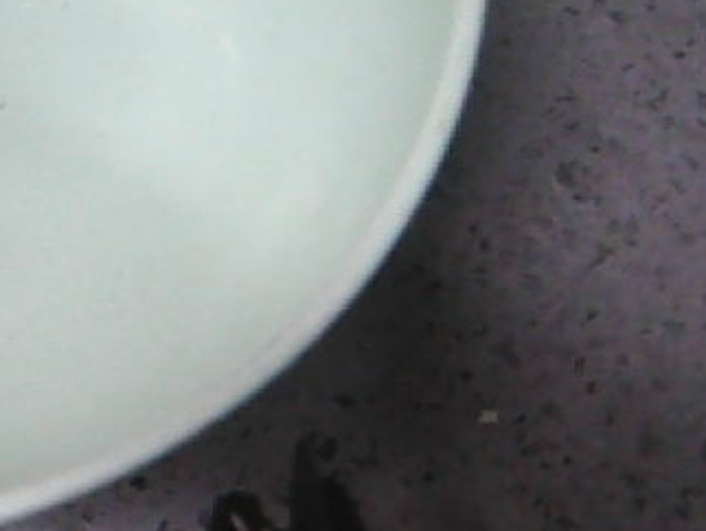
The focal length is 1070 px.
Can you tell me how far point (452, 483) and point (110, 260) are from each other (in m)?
0.06

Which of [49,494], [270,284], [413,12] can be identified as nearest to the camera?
[49,494]

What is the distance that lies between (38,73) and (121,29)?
0.047ft

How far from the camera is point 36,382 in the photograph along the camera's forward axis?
0.14m

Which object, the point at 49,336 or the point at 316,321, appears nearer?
the point at 316,321

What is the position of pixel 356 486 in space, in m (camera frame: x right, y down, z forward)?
(0.000, 0.031, 0.149)

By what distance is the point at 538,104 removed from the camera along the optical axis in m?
0.17

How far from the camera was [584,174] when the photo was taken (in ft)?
0.53

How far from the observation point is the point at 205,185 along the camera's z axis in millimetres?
157

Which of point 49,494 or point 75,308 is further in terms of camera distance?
point 75,308

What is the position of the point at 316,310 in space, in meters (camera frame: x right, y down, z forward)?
(-0.003, 0.004, 0.100)

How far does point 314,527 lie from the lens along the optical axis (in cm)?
10.2

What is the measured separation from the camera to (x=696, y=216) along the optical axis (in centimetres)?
16.1

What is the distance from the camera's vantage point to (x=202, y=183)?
0.16 meters

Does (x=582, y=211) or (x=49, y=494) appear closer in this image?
(x=49, y=494)

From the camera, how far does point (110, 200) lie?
0.16m

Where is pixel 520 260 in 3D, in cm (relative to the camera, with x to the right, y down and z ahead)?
(2.4, -0.1, 15.9)

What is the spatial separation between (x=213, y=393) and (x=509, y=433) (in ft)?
0.21

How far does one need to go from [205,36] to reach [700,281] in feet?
0.27

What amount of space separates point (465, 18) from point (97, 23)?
0.256 ft

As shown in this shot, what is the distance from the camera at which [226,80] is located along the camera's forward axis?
0.530 ft

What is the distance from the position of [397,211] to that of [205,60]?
7.1 cm

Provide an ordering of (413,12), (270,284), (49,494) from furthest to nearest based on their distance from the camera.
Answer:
1. (270,284)
2. (413,12)
3. (49,494)
